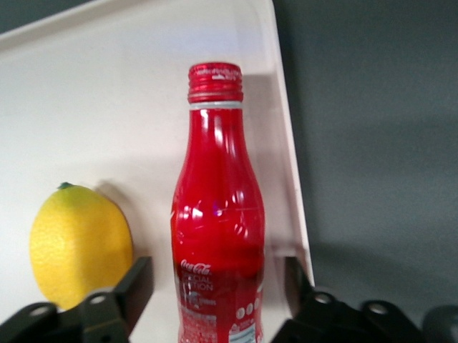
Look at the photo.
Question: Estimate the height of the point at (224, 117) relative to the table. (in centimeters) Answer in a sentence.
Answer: Relative to the table, the height of the point at (224, 117) is 4.3 cm.

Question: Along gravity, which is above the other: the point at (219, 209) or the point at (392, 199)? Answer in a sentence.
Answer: Of the point at (219, 209) and the point at (392, 199), the point at (219, 209) is higher.

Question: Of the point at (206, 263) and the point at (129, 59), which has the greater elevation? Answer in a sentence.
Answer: Of the point at (206, 263) and the point at (129, 59), the point at (206, 263) is higher.

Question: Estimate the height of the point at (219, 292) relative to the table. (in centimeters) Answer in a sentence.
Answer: The point at (219, 292) is 5.4 cm above the table.

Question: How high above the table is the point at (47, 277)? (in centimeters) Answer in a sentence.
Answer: The point at (47, 277) is 6.1 cm above the table.

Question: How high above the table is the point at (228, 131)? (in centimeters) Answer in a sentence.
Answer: Relative to the table, the height of the point at (228, 131) is 4.2 cm.

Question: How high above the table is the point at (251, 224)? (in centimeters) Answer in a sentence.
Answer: The point at (251, 224) is 4.4 cm above the table.

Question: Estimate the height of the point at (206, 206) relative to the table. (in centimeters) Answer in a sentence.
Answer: Measured up from the table, the point at (206, 206) is at 5.3 cm.

